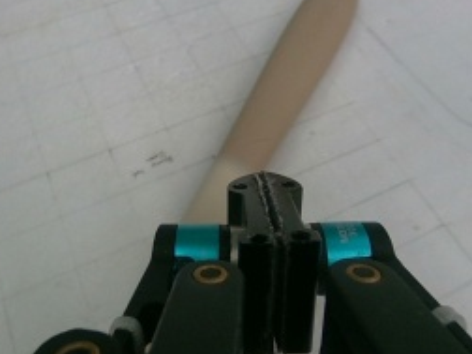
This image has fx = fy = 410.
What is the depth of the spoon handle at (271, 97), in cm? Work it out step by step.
Actual size: about 2.1 cm
Opposite edges: (254, 88), (300, 113)
Apparent size = sqrt((300 - 254)^2 + (113 - 88)^2) = 52 px
Distance = focal length * actual size / apparent size = 410 * 2.1 / 52 = 16.6 cm
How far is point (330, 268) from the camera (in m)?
0.069
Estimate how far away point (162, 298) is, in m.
0.070
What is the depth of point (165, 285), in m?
0.072
